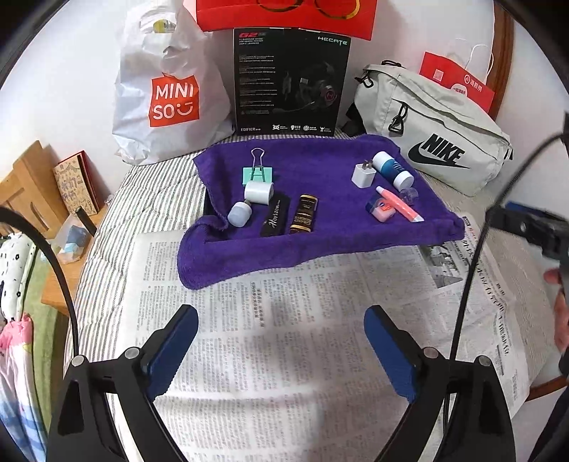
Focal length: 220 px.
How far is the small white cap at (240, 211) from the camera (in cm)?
26.4
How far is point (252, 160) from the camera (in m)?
0.328
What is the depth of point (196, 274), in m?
0.207
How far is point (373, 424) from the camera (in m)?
0.130
